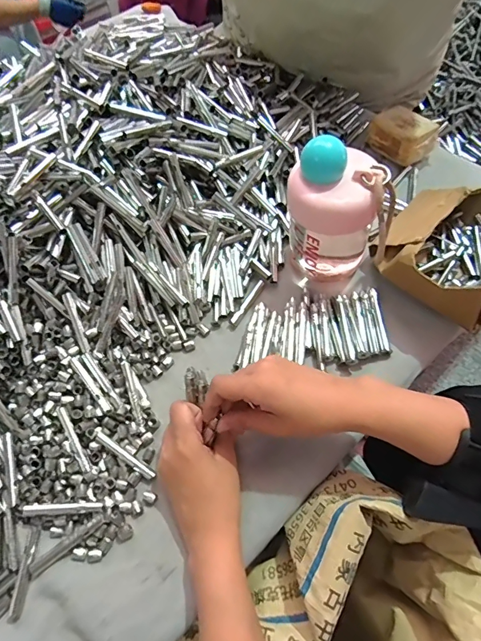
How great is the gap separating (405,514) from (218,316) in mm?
263

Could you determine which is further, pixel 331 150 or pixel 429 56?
pixel 429 56

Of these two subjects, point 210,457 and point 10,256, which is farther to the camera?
point 10,256

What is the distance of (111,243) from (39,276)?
0.269 feet

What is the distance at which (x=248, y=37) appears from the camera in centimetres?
65.1

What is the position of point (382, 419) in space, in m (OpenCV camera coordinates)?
(0.112, 0.078, 0.322)

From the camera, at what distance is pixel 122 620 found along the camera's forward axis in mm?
325

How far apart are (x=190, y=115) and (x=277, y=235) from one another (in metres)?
0.193

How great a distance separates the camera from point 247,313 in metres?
0.461

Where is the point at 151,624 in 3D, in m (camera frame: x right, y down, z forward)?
(-0.072, 0.244, 0.326)

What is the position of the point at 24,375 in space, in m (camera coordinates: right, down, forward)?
(-0.214, 0.054, 0.402)

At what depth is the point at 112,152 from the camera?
18.07 inches

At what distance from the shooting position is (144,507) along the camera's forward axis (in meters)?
0.371

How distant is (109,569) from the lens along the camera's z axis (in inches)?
13.62

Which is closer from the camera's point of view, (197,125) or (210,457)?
(210,457)

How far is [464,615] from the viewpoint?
0.335m

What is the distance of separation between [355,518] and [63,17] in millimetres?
1615

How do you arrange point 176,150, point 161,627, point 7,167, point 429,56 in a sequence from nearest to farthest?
point 161,627 < point 7,167 < point 176,150 < point 429,56

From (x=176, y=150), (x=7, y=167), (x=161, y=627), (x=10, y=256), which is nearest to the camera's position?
(x=161, y=627)

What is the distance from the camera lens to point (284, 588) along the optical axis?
1.206ft

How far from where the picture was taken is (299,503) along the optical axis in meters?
0.369

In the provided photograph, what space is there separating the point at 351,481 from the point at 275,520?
8.0 centimetres

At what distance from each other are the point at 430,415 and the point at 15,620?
37.3cm
